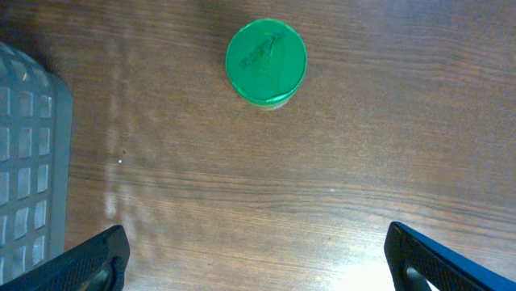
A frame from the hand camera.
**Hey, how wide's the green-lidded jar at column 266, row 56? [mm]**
About 66 millimeters.

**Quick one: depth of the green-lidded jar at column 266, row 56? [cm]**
About 21.0 centimeters.

